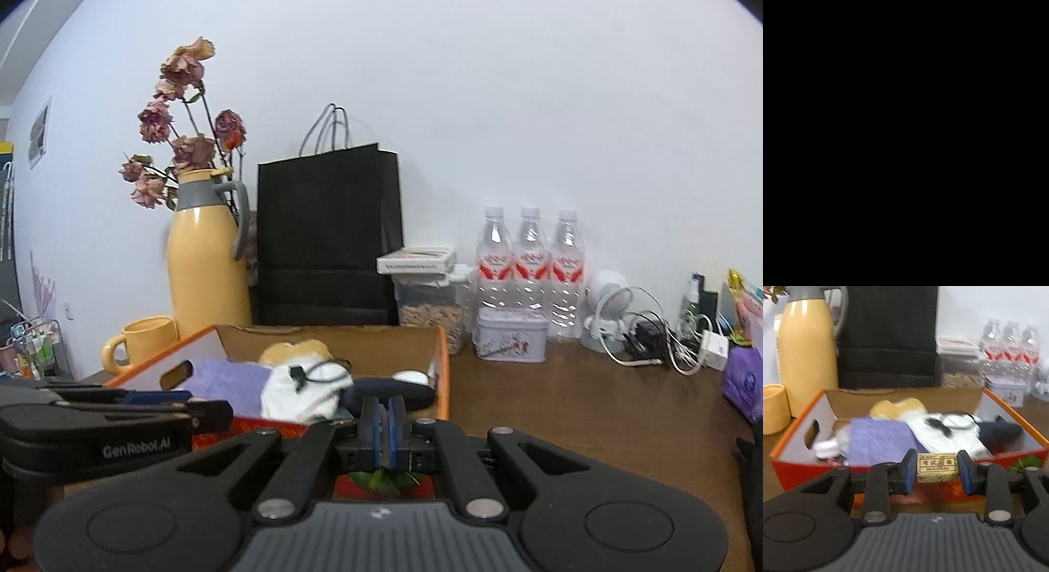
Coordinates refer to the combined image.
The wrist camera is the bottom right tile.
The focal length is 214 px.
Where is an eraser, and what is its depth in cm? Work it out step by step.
Pixel: (937, 467)
Endpoints: (936, 453), (938, 482)
Span in pixels = sqrt((938 - 936)**2 + (482 - 453)**2) = 29 px
Physical span ~ 1.9 cm
Distance = focal length * physical span / span in pixels = 214 * 1.9 / 29 = 14.0 cm
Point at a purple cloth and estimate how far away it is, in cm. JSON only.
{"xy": [880, 440], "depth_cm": 24.7}
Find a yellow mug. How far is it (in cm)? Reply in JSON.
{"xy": [764, 411], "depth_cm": 29.9}
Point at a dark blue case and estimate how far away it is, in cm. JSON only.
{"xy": [1002, 432], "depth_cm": 25.8}
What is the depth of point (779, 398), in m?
0.33
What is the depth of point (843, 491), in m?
0.08
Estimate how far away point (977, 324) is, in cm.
58.8
